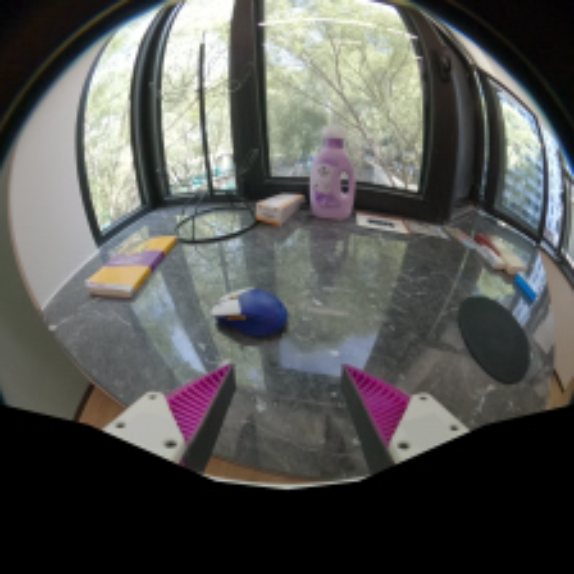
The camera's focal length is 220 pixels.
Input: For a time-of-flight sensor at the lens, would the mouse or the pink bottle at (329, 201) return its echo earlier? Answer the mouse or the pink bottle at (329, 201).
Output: The mouse.
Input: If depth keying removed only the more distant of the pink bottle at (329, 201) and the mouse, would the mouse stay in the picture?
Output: Yes.
